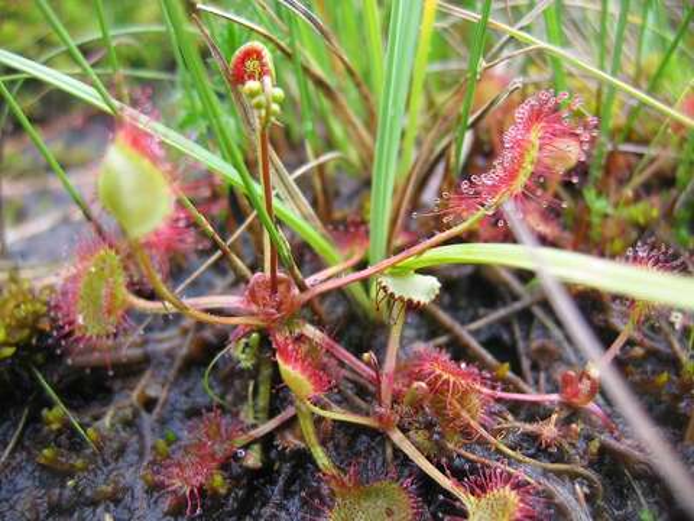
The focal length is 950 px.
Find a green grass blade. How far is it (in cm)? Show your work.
Pixel: (62, 407)
Edges: (31, 366), (97, 453)
Span in pixels = sqrt((97 - 31)^2 + (453 - 366)^2) = 109 px
Actual span: about 1.3 cm
Distance = focal length * actual span / span in pixels = 950 * 1.3 / 109 = 11.3 cm
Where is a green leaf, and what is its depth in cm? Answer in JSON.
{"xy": [133, 191], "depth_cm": 8.6}
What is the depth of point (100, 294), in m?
0.113
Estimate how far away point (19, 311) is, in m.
0.120
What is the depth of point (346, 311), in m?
0.124
